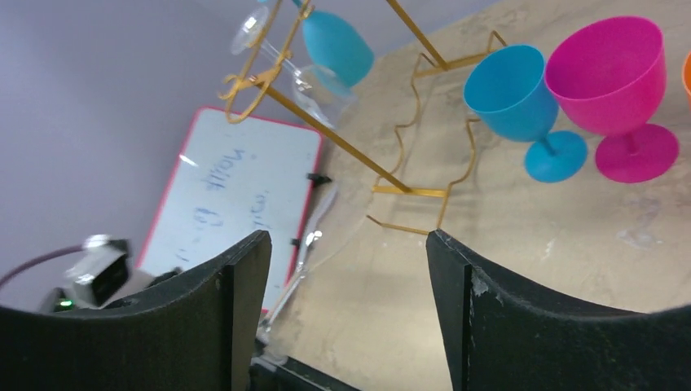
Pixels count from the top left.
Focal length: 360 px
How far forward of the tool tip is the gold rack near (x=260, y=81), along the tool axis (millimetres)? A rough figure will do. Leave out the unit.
235
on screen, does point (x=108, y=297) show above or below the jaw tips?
below
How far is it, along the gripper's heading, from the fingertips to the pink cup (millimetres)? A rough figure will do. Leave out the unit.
224
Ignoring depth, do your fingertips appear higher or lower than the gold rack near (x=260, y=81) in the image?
lower
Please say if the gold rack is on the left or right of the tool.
left
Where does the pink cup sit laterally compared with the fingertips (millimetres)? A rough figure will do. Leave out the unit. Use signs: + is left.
-246
